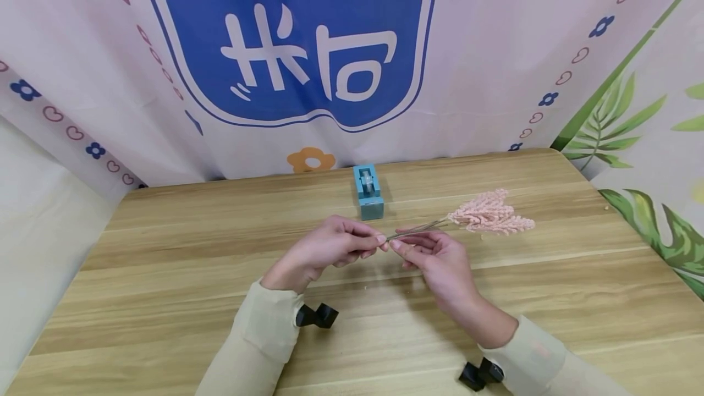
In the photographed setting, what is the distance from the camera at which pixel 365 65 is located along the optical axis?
399mm

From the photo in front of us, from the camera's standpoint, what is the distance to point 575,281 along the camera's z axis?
0.427 metres

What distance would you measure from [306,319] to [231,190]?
39.2cm

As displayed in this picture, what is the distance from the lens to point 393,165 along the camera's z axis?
0.625 m

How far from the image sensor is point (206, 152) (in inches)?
21.30

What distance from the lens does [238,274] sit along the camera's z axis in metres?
0.449

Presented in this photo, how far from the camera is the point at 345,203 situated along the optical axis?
55.1 centimetres

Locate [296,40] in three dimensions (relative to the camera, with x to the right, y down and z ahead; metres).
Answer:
(-0.092, -0.254, 0.383)

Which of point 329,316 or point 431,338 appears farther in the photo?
point 431,338

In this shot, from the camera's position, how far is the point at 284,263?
0.991 ft

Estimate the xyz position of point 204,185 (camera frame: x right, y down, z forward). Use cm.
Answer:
(-35.5, -3.4, 60.2)

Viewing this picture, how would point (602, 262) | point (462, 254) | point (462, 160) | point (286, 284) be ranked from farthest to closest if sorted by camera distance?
1. point (462, 160)
2. point (602, 262)
3. point (462, 254)
4. point (286, 284)

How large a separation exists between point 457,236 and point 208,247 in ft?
1.510

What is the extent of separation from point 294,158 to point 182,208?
258 millimetres

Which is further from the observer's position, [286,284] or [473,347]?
[473,347]

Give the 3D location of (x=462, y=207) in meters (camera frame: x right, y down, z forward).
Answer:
(0.140, 0.014, 0.363)

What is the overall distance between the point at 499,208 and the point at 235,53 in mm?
437

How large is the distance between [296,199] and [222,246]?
170 mm

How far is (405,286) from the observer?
1.416 ft

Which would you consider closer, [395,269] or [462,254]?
[462,254]

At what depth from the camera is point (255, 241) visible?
0.491 m

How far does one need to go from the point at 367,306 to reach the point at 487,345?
0.562ft

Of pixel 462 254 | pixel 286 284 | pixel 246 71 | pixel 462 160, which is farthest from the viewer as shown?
pixel 462 160
